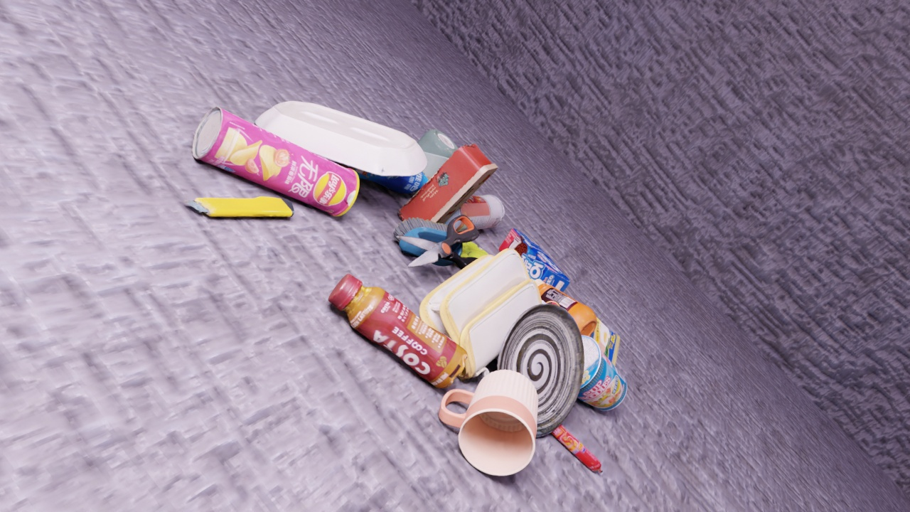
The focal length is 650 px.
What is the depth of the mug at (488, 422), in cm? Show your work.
Opposite edges: (495, 370), (495, 476)
Actual size across the view: about 12.3 cm
Apparent size = 476 - 370 = 106 px
Distance from the camera = focal length * actual size / apparent size = 650 * 12.3 / 106 = 75.4 cm
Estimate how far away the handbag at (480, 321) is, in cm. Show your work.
Opposite edges: (427, 324), (517, 253)
Actual size across the view: about 15.3 cm
Apparent size = sqrt((517 - 427)^2 + (324 - 253)^2) = 115 px
Distance from the camera = focal length * actual size / apparent size = 650 * 15.3 / 115 = 86.5 cm
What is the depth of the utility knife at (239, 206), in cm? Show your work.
Opposite edges: (188, 206), (292, 207)
Actual size across the view: about 12.3 cm
Apparent size = sqrt((292 - 188)^2 + (207 - 206)^2) = 104 px
Distance from the camera = focal length * actual size / apparent size = 650 * 12.3 / 104 = 76.9 cm
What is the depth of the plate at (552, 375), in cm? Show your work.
Opposite edges: (541, 304), (541, 437)
Actual size across the view: about 17.8 cm
Apparent size = 437 - 304 = 133 px
Distance from the camera = focal length * actual size / apparent size = 650 * 17.8 / 133 = 87.0 cm
